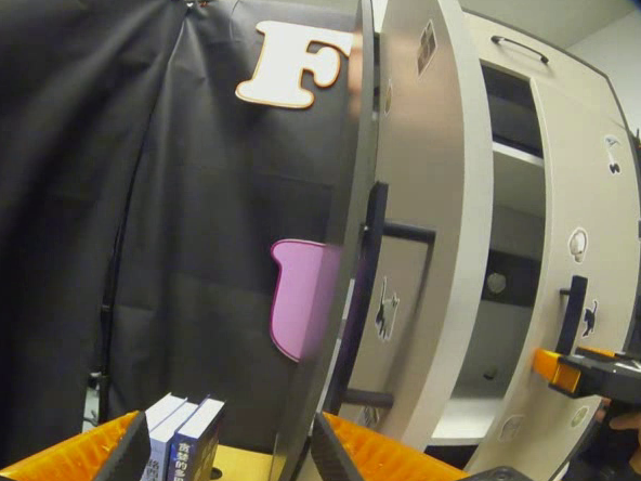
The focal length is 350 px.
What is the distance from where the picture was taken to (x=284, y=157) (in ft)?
2.46

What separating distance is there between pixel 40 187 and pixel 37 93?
0.601ft

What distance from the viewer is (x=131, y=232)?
2.139ft

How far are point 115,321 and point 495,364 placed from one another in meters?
0.86

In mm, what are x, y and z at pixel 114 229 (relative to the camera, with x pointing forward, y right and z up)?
(605, -409, 33)

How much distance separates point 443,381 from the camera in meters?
0.13

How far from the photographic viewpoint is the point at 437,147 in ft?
0.60

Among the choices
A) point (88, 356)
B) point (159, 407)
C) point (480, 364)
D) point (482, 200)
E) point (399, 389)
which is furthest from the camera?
point (480, 364)

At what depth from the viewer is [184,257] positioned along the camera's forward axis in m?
0.71

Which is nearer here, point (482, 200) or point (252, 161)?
point (482, 200)

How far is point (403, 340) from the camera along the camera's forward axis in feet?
0.60

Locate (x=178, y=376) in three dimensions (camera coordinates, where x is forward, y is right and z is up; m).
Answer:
(0.686, -0.314, -0.356)

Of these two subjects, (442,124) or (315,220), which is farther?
(315,220)

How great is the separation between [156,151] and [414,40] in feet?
2.05

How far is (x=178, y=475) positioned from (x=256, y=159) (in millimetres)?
711

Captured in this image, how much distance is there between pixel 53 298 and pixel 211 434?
40.8 cm

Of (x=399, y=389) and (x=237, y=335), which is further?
(x=237, y=335)

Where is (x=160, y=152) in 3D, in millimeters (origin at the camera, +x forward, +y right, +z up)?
(680, -339, 229)

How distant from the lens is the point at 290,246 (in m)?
0.73

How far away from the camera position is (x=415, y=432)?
0.13 m

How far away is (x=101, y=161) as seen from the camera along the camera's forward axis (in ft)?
1.83

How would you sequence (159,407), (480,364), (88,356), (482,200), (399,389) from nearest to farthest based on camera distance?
(482,200)
(399,389)
(159,407)
(88,356)
(480,364)

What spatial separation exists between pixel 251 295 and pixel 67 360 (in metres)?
0.43
